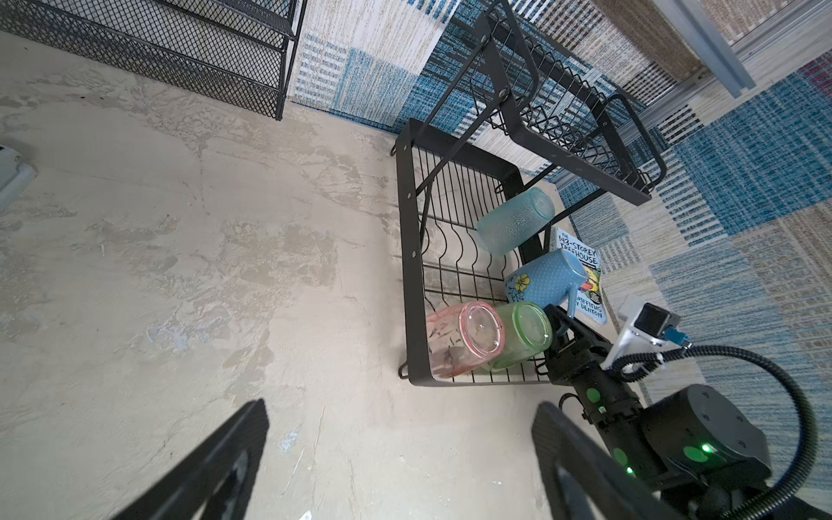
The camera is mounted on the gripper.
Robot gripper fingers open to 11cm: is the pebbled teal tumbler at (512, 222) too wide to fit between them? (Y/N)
N.
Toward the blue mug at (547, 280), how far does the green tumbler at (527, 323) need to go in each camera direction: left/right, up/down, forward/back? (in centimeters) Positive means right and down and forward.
(6.2, -4.6, 7.1)
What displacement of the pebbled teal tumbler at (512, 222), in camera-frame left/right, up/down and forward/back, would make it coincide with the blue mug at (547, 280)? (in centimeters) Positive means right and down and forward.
(3.6, 8.7, -4.5)
